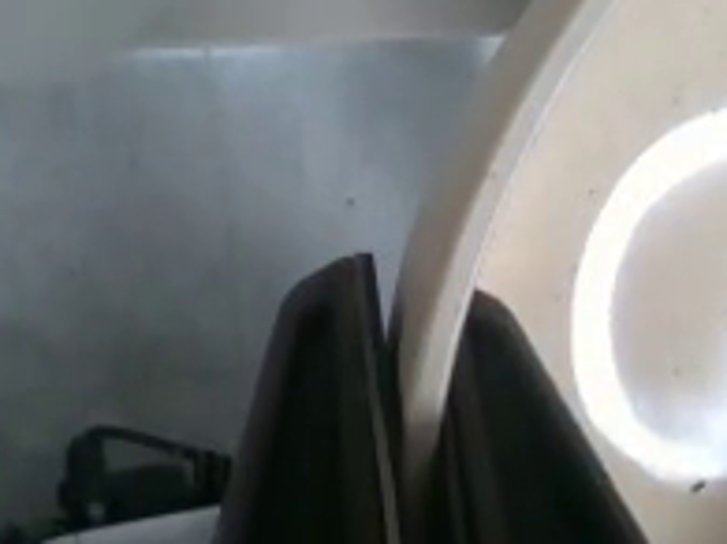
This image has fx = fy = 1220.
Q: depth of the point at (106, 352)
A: approximately 91.4 cm
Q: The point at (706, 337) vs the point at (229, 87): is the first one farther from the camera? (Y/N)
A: N
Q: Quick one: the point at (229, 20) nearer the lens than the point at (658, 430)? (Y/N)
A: N
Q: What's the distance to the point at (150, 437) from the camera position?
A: approximately 92.0 cm
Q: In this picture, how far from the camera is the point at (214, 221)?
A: approximately 94.9 cm
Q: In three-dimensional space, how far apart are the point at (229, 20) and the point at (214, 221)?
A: approximately 18.2 cm
